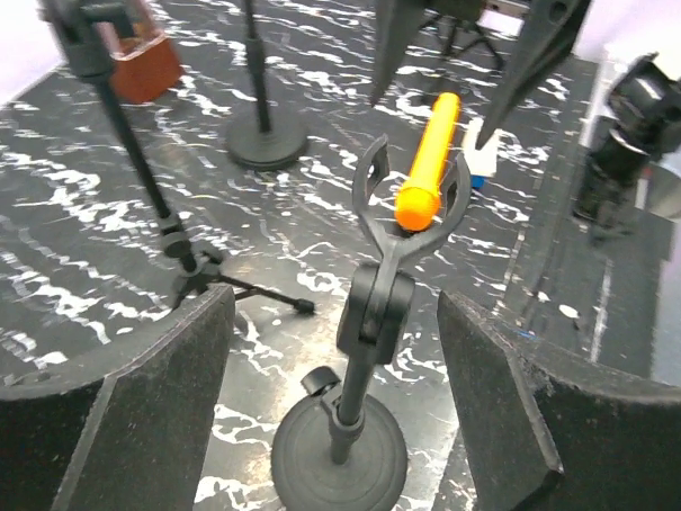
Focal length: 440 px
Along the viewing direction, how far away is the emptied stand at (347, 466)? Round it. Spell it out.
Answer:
Thirty-seven centimetres.
